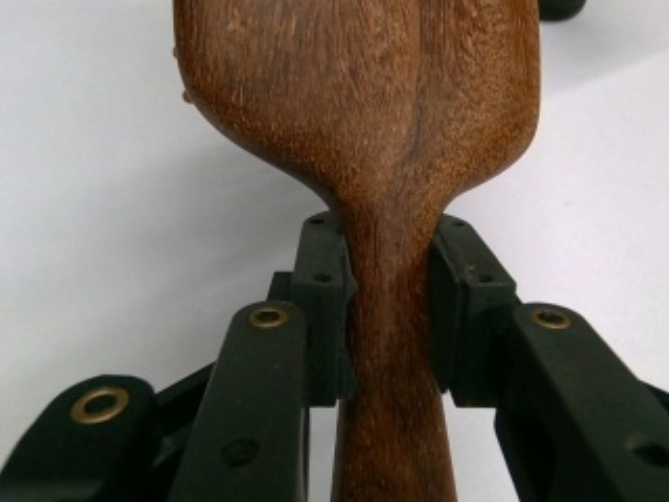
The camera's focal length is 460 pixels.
<question>Do you think point (216, 264) or point (661, 452) is closer to the camera?</question>
<answer>point (661, 452)</answer>
<question>Do you think point (555, 283) or point (302, 157) is closer to the camera?</question>
<answer>point (302, 157)</answer>
<question>Do you think point (519, 183) or point (116, 185) is closer to the camera?</question>
<answer>point (116, 185)</answer>
<question>From where this photo was taken, how far away is point (615, 306), in metres?</question>
<answer>0.189</answer>
<question>How far would I have to move to get from point (615, 306) to point (116, 185) in a straight line, in metres?</question>
<answer>0.206</answer>
